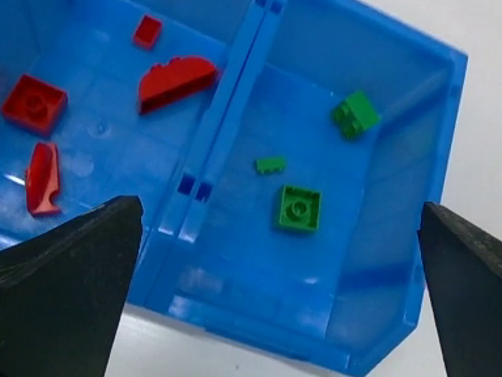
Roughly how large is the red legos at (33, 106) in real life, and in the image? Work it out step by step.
Actual size ≈ 3.5 cm
Endpoints: (23, 127), (45, 82)
Size in the image = sqrt((45 - 23)^2 + (127 - 82)^2) = 50 px
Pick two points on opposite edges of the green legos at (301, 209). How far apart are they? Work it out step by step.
Actual size ≈ 3.3 cm
Endpoints: (278, 207), (319, 212)
Size in the image = sqrt((319 - 278)^2 + (212 - 207)^2) = 41 px
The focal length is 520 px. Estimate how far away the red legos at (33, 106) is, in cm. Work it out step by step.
Distance from the camera = focal length * actual size / size in the image = 520 * 3.5 / 50 = 36.4 cm
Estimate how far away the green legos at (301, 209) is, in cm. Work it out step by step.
Distance from the camera = focal length * actual size / size in the image = 520 * 3.3 / 41 = 41.9 cm
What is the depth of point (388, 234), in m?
0.364
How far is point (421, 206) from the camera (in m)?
0.338
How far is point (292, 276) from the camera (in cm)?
40.0
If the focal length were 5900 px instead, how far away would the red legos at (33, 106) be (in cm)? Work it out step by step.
Distance from the camera = focal length * actual size / size in the image = 5900 * 3.5 / 50 = 413.0 cm
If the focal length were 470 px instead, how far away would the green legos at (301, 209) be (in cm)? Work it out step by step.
Distance from the camera = focal length * actual size / size in the image = 470 * 3.3 / 41 = 37.8 cm
